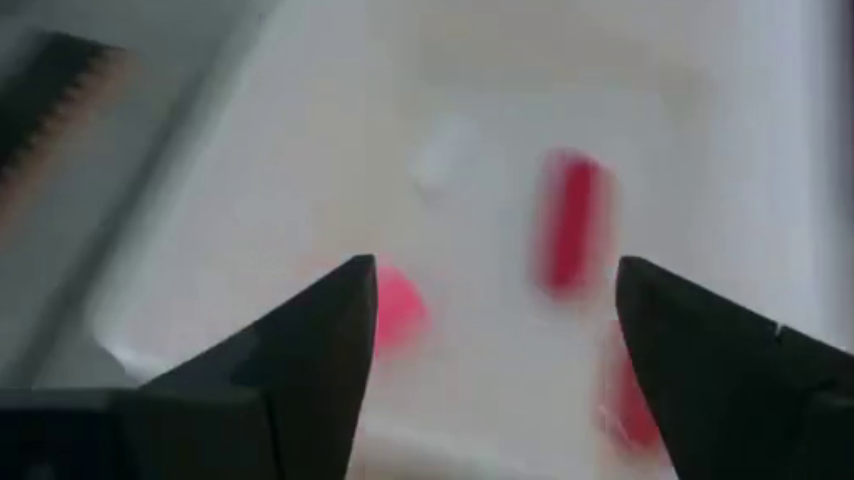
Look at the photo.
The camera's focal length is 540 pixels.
Which way, left or right, should the red tube be dragged across the image to reach the pink block located at <397, 307>?
Options: right | left
Answer: left
In this photo, which way must the pink block located at <397, 307> travel vertically to reach the red tube: up or down?
Options: up | down
Answer: up
